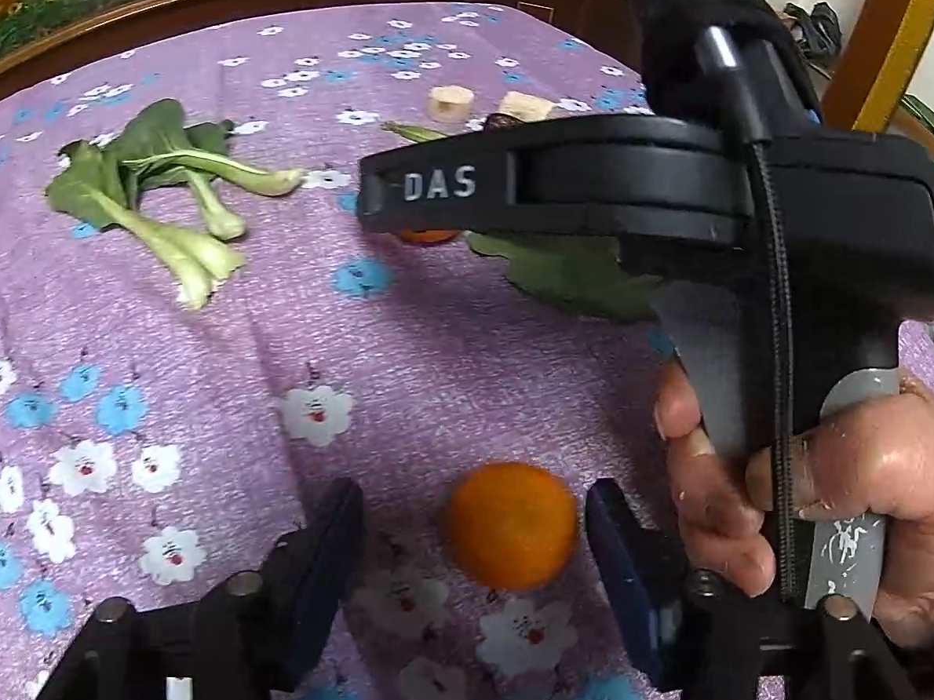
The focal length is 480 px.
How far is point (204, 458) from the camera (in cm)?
13.0
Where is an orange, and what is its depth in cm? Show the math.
Location: (513, 514)
Edges: (446, 526), (577, 526)
Size in the image = 577 - 446 = 131 px
Real size ≈ 3.4 cm
Depth = focal length × real size / size in the image = 480 × 3.4 / 131 = 12.5 cm
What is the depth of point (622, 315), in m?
0.191
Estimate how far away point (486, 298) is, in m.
0.187
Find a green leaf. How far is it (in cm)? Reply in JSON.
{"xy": [570, 273], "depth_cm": 19.6}
